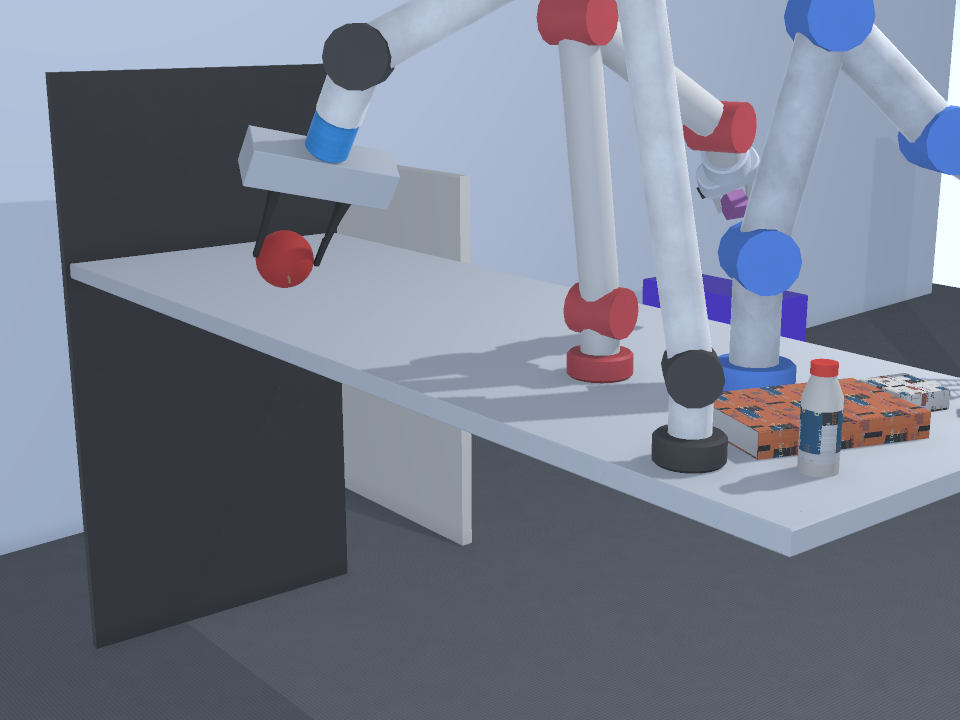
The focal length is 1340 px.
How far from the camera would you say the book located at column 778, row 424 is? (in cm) 154
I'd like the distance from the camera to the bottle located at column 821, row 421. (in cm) 145
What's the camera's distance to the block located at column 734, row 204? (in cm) 207
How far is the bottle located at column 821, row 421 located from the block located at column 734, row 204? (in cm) 69
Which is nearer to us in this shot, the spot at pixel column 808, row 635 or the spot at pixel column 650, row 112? spot at pixel column 650, row 112
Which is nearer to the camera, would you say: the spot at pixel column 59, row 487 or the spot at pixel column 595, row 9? spot at pixel column 595, row 9
